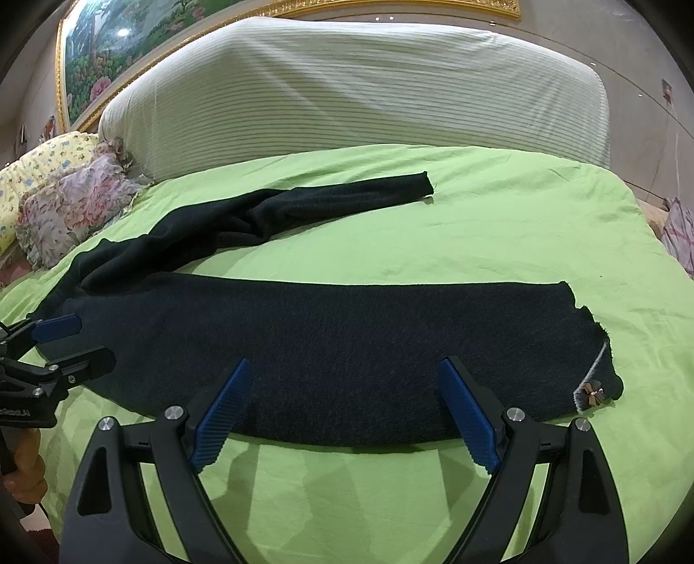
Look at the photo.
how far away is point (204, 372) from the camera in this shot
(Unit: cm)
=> I'd say 15.9 centimeters.
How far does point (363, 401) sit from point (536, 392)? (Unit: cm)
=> About 10.6 centimeters apart.
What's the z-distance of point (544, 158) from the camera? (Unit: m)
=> The camera is 0.365 meters from point (544, 158).
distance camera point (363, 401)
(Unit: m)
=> Approximately 0.141 meters.
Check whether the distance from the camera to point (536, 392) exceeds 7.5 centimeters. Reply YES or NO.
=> YES
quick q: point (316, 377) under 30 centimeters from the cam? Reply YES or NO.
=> YES
